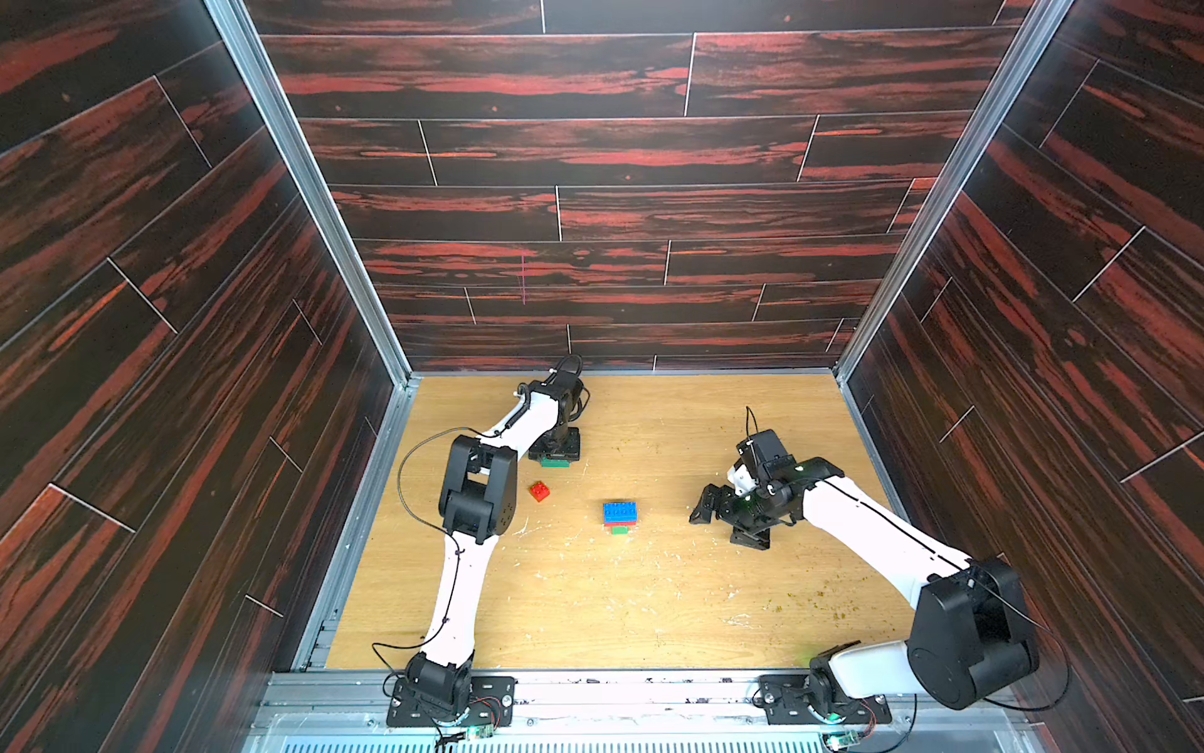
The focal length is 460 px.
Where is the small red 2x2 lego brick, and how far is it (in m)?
(537, 489), 0.985 m
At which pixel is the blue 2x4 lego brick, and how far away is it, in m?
(614, 512), 0.890 m
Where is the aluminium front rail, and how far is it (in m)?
(295, 713), 0.742 m
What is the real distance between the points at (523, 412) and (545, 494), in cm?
31.4
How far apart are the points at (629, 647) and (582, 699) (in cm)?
11.3
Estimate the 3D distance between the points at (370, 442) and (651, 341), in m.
0.738
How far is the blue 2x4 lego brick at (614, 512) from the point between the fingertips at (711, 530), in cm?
18.3
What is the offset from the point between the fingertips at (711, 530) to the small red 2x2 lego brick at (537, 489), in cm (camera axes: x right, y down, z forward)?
-34.0, -5.4, 13.5
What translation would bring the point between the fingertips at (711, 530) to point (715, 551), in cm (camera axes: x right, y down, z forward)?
2.4, 5.9, 6.8
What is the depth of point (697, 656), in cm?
80.1
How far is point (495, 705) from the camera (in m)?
0.740
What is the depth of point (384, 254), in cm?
98.3
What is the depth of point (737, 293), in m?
1.048
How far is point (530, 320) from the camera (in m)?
1.099
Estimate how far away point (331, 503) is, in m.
0.954
